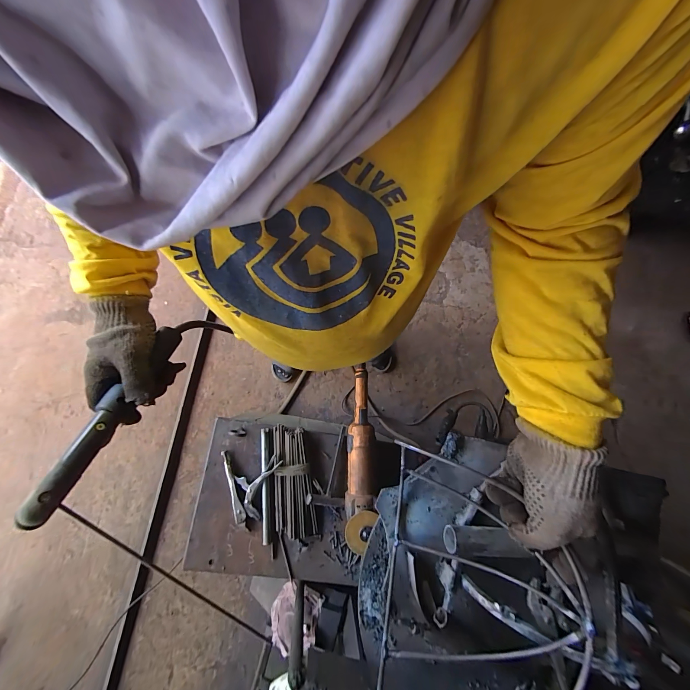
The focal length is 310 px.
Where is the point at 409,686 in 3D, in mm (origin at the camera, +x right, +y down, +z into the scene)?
(88, 463, 415)

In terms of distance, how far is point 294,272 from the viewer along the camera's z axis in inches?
9.14

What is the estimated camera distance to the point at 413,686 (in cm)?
41.6

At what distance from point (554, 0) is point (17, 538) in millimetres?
1772

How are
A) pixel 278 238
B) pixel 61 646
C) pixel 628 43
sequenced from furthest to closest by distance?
1. pixel 61 646
2. pixel 278 238
3. pixel 628 43

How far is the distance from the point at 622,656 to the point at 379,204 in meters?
0.490

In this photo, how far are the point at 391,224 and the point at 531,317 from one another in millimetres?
160

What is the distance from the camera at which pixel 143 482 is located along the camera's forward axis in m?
1.142

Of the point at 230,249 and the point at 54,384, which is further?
the point at 54,384

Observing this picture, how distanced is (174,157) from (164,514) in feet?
4.378

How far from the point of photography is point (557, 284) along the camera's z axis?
257 millimetres

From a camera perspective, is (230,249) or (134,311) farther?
(134,311)

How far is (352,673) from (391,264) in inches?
22.00

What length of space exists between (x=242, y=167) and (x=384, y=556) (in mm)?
492

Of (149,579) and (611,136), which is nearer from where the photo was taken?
(611,136)

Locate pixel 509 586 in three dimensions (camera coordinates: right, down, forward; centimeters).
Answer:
(23.1, 34.0, 43.1)

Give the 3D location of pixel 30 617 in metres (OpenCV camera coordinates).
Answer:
(-1.077, 0.933, 1.052)

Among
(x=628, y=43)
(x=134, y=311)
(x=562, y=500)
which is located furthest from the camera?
(x=134, y=311)

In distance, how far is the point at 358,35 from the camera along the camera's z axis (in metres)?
0.101

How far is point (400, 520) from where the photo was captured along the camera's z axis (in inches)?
16.31

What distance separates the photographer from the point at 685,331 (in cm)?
142.4

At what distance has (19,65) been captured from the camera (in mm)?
120

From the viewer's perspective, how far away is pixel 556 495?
25.4 centimetres
